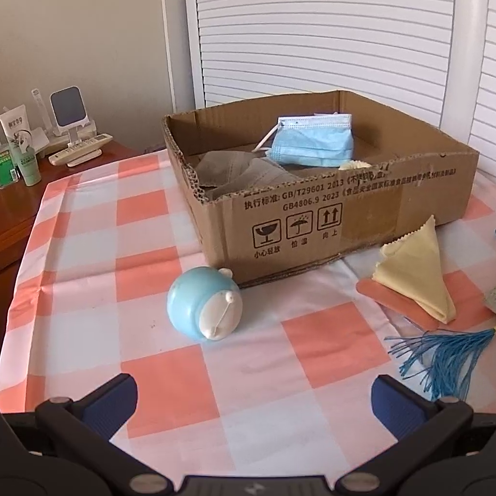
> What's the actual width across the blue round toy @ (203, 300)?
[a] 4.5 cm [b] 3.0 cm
[a]
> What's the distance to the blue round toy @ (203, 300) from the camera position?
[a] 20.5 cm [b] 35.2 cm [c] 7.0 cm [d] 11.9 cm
[a]
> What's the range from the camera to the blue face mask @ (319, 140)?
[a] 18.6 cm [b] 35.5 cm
[b]
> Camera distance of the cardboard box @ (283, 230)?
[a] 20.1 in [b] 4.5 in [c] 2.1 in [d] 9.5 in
[d]
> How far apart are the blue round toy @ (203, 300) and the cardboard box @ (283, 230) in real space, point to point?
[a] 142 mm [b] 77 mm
[b]
